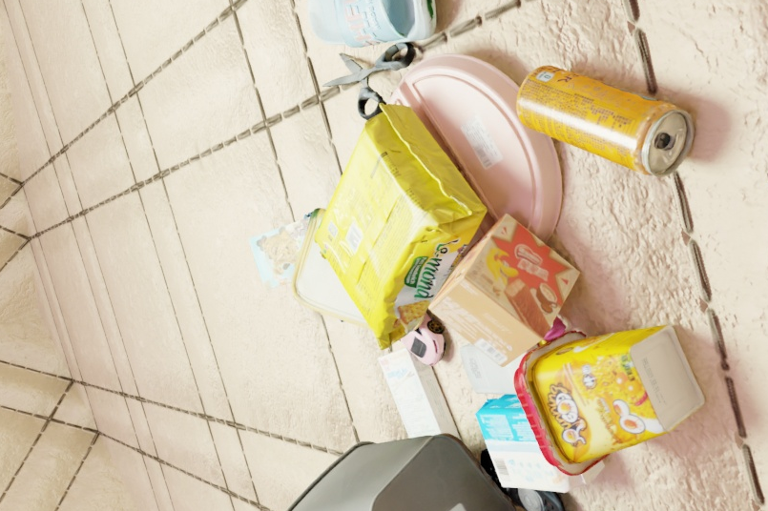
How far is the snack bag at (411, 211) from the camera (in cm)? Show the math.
Endpoints: (397, 104), (383, 348)
Real size ≈ 25.4 cm
Size in the image = √((397 − 383)² + (348 − 104)²) = 244 px
Focal length ≈ 880 px
Distance from the camera = focal length × real size / size in the image = 880 × 25.4 / 244 = 91.6 cm
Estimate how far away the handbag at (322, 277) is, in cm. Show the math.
Endpoints: (317, 209), (361, 326)
Real size ≈ 15.0 cm
Size in the image = √((361 − 317)² + (326 − 209)²) = 125 px
Distance from the camera = focal length × real size / size in the image = 880 × 15.0 / 125 = 105.6 cm
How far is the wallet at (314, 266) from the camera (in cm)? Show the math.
Endpoints: (318, 209), (355, 324)
Real size ≈ 17.0 cm
Size in the image = √((355 − 318)² + (324 − 209)²) = 121 px
Distance from the camera = focal length × real size / size in the image = 880 × 17.0 / 121 = 123.6 cm
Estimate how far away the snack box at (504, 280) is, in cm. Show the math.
Endpoints: (545, 244), (467, 342)
Real size ≈ 12.0 cm
Size in the image = √((545 − 467)² + (342 − 244)²) = 125 px
Distance from the camera = focal length × real size / size in the image = 880 × 12.0 / 125 = 84.5 cm
